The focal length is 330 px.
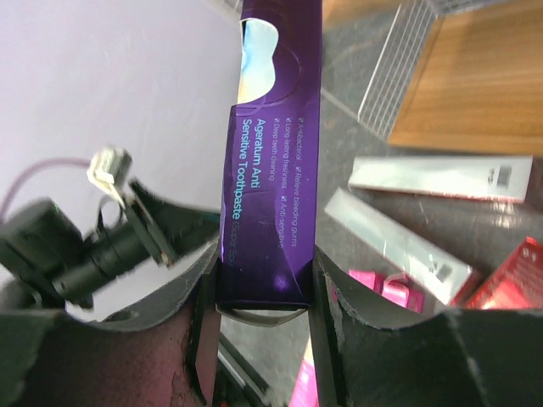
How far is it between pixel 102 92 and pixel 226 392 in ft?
2.040

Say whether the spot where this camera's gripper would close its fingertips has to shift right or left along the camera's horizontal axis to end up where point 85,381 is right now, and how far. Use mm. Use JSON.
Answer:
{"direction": "left", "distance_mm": 20}

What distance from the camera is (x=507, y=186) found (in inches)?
11.38

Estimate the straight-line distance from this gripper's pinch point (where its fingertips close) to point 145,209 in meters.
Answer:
0.241

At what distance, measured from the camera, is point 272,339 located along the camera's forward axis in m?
0.536

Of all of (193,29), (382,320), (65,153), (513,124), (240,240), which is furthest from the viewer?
(193,29)

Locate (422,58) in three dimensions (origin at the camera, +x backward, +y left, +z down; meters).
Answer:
(-0.454, -0.210, -0.201)

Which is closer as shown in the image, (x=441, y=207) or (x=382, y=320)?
(x=382, y=320)

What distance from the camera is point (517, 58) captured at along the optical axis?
358mm

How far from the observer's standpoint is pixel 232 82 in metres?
0.824

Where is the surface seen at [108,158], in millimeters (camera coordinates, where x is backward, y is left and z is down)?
(-380, 186, -52)

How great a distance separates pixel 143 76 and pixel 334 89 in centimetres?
41.0

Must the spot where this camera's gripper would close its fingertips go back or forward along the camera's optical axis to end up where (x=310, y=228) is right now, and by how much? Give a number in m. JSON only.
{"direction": "back", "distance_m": 0.021}

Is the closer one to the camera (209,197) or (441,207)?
(441,207)

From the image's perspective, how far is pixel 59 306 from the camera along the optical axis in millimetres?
372

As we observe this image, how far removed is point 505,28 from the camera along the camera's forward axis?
37.8cm

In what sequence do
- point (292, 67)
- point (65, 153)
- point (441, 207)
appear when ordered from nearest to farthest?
point (292, 67), point (441, 207), point (65, 153)

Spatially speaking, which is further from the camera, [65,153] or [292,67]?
[65,153]

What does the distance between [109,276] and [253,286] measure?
1.034ft

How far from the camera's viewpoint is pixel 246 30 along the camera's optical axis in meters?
0.153

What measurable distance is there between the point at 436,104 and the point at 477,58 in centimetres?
6.7

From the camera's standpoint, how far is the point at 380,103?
43.6cm

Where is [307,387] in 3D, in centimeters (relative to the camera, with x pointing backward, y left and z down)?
(-41.7, -4.8, 23.3)

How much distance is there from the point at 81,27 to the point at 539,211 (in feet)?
2.561

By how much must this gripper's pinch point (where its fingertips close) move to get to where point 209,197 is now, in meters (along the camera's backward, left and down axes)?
(-0.698, 0.151, -0.037)

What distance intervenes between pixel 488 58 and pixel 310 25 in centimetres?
34.2

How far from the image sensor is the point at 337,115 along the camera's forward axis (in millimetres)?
574
